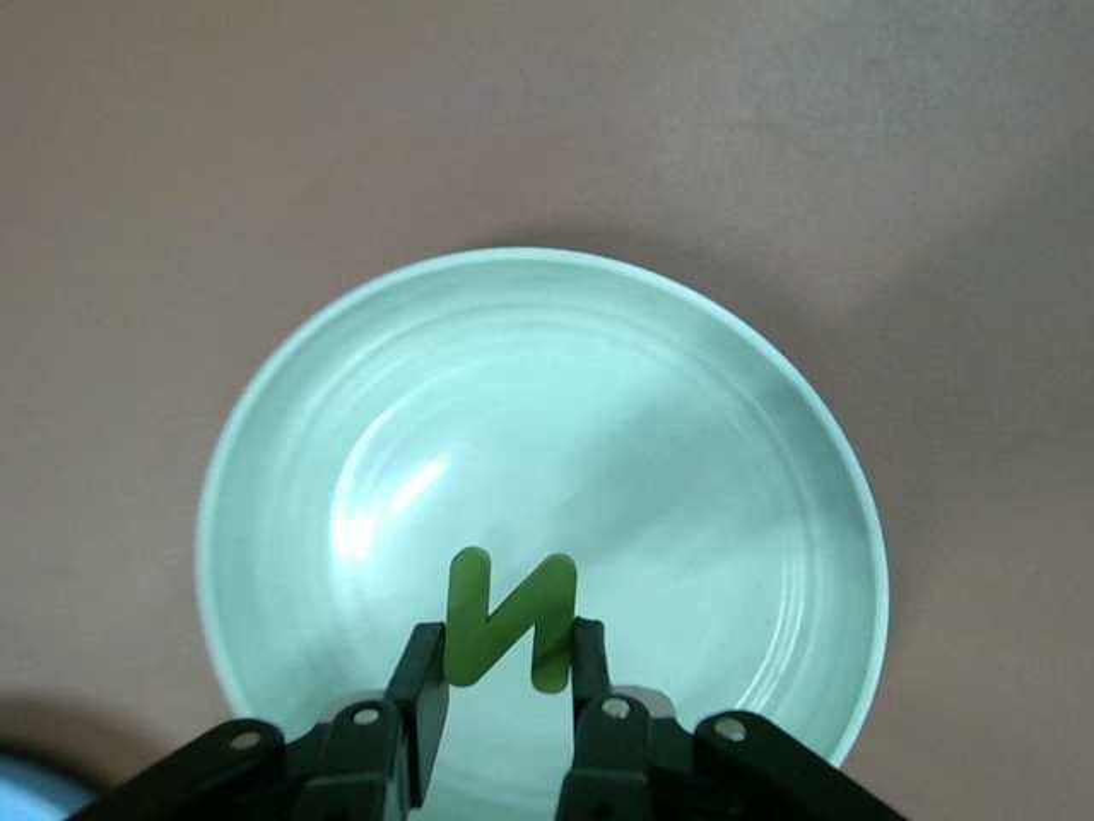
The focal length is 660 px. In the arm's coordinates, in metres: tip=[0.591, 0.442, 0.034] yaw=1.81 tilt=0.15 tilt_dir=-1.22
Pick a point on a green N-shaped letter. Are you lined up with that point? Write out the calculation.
Green N-shaped letter: at (510, 621)
Where the gripper would land: (507, 654)
Error right in the picture: about 0.004 m
Error up in the picture: about 0.016 m
Picture right, in the arm's axes = (cos(yaw), sin(yaw)) = (cos(1.81), sin(1.81)) = (-0.237, 0.972)
Picture up, in the arm's axes = (-sin(yaw), cos(yaw)) = (-0.972, -0.237)
Move = error right * picture right + error up * picture up = 0.004 * (-0.237, 0.972) + 0.016 * (-0.972, -0.237) = (-0.017, 0.000) m
New position = tip + move = (0.591, 0.442) + (-0.017, 0.000) = (0.574, 0.442) m
Length of the move = sqrt((-0.017)^2 + 0.000^2) = 0.017 m
Lined up (within 0.02 m)? 0.017 < 0.02, so yes
